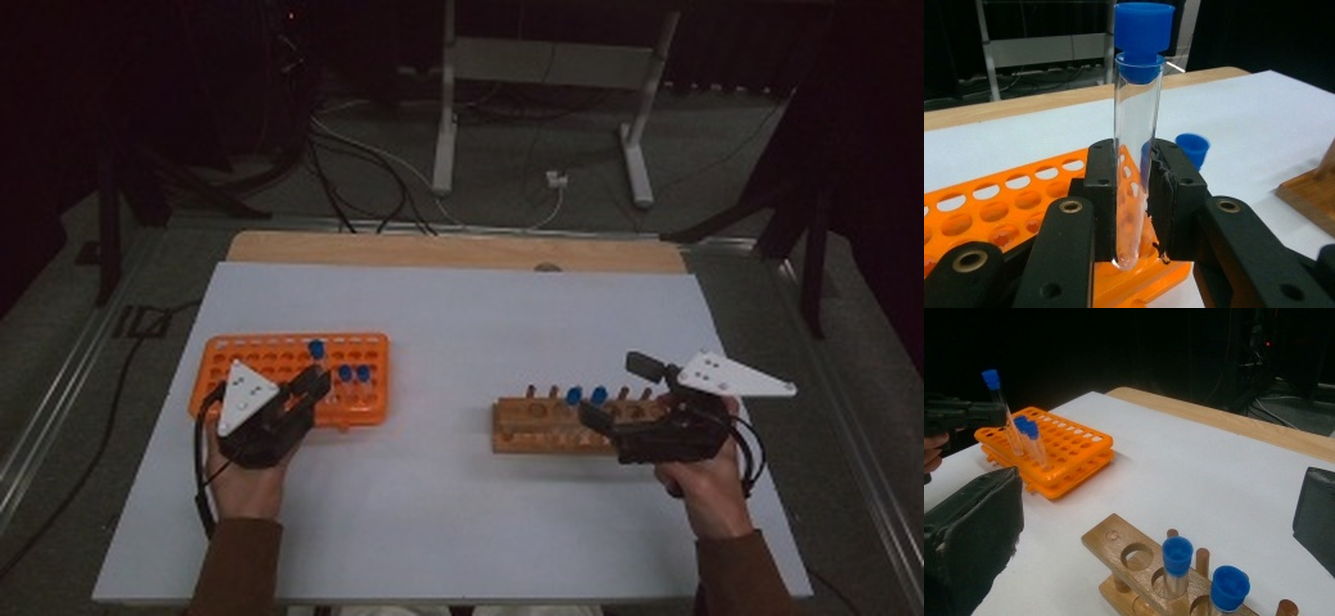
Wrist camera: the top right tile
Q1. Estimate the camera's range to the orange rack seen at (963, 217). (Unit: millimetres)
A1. Approximately 167 mm.

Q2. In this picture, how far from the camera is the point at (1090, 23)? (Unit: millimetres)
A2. Roughly 2069 mm.

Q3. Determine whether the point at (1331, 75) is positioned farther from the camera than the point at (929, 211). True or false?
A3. True.

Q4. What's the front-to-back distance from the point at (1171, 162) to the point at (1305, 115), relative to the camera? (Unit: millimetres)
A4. 376 mm, approximately.

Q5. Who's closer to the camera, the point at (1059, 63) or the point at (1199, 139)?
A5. Going with the point at (1199, 139).

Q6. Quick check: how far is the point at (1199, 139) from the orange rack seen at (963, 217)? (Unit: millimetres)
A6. Straight line: 150 mm.

